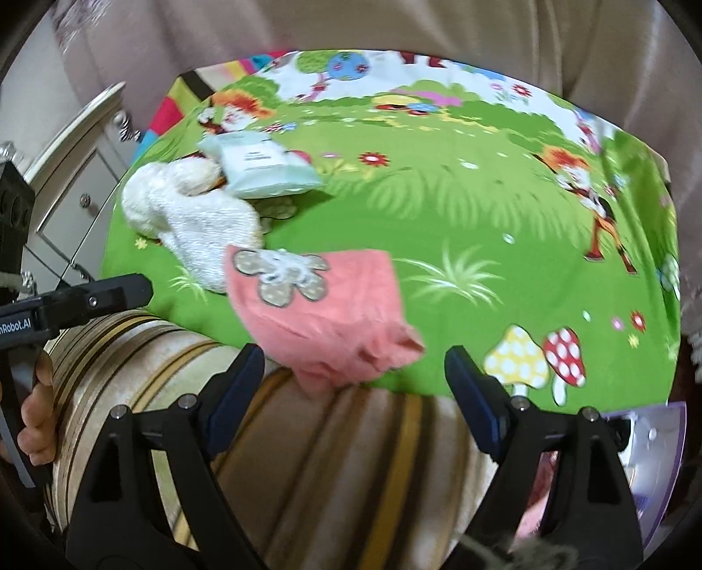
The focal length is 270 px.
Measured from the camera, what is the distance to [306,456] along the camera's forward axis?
0.108m

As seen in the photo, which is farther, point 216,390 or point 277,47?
point 277,47

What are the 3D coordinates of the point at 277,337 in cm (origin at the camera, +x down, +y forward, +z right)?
(3.6, 14.5, -4.4)

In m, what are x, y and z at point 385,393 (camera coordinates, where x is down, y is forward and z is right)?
(0.077, 0.161, 0.020)

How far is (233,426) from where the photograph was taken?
0.074m

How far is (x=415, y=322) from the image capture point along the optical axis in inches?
8.22

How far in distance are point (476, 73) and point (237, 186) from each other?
55.5 cm

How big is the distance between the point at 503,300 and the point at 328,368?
0.165m

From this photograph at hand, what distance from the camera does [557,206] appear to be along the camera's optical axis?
0.882 feet

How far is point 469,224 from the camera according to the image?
0.257 m

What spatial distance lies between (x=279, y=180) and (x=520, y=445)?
9.85 inches

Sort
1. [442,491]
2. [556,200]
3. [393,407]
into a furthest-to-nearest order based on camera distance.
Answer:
1. [556,200]
2. [393,407]
3. [442,491]

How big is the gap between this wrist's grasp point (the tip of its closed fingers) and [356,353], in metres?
0.017

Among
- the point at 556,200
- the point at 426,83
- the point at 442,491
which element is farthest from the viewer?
the point at 426,83

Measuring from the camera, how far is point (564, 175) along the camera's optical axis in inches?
11.98

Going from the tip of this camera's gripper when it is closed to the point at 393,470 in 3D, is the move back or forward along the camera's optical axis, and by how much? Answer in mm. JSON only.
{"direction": "back", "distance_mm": 23}

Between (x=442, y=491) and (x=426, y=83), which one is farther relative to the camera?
(x=426, y=83)

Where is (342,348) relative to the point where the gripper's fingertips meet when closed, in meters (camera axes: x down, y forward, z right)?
(0.004, 0.014, -0.007)

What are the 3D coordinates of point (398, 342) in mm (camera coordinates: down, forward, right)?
(45, 171, 29)

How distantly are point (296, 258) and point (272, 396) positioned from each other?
0.103 metres

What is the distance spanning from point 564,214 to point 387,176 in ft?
0.776

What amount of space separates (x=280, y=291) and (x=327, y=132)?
0.295 m

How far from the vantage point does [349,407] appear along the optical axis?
142 mm

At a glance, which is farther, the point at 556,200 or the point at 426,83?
the point at 426,83

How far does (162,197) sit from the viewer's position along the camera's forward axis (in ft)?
0.625

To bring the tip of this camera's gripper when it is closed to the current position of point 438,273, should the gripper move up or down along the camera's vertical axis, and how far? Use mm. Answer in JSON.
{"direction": "up", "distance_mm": 36}

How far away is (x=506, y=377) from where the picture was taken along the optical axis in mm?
178
